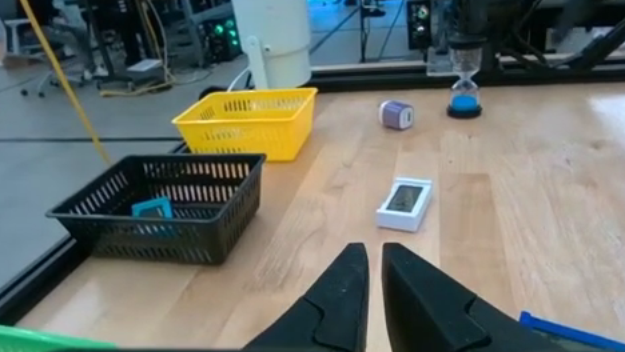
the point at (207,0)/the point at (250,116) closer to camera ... the point at (250,116)
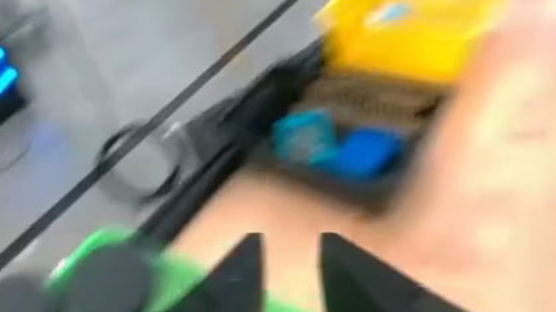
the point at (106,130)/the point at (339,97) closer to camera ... the point at (339,97)
